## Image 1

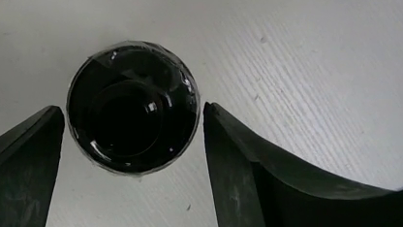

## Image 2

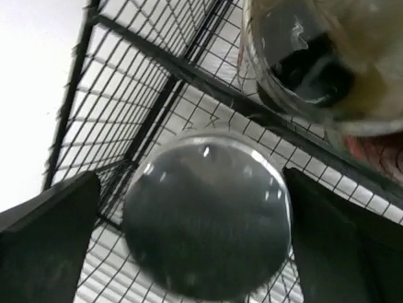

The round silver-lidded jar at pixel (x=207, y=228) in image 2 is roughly 5.4cm across.
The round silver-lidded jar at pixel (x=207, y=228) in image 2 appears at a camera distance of 11.5cm.
